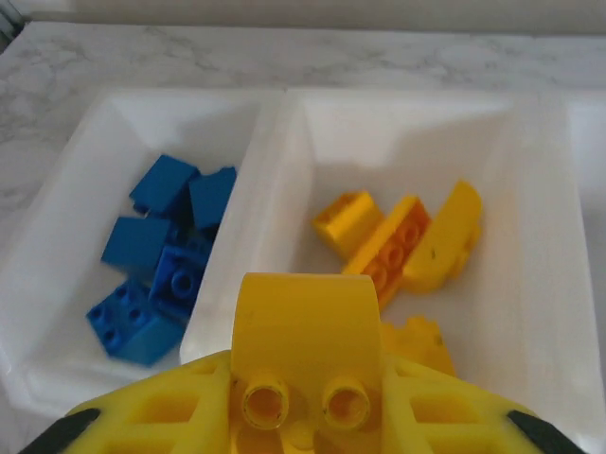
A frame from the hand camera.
Is the containers at (270, 142) supposed to come closer to the camera or go farther from the camera to get to the curved yellow brick at (305, 323)? closer
If the gripper wants to line up with the containers at (270, 142), which way should it move laterally? left
Direction in the image for moving the curved yellow brick at (305, 323) to the containers at (270, 142)? Answer up or down. up
